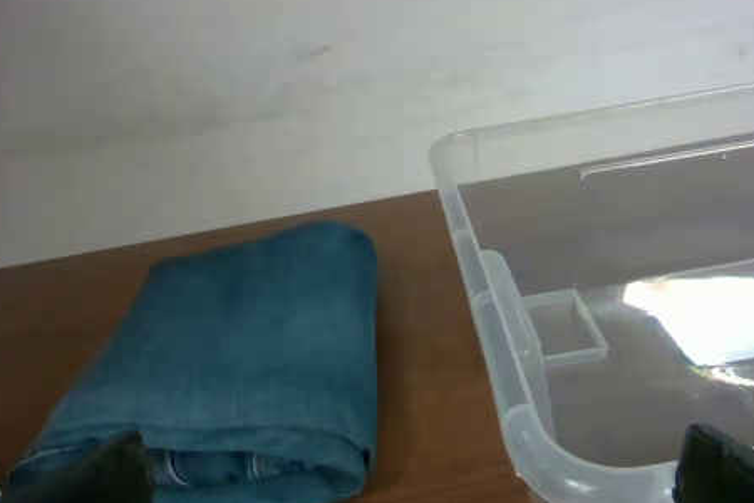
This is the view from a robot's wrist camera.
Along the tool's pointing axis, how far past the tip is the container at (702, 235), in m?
0.292 metres.
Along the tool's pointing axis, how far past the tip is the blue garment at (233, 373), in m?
0.185 metres.
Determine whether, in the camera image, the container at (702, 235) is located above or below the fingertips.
Above.
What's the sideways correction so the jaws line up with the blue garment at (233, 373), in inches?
4.2 inches to the left.
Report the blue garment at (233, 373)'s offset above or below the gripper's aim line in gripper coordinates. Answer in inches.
4.9 inches down.
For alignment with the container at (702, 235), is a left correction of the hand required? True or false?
False.
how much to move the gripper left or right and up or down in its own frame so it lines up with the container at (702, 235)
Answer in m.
0.206 metres to the right, then 0.081 metres down.
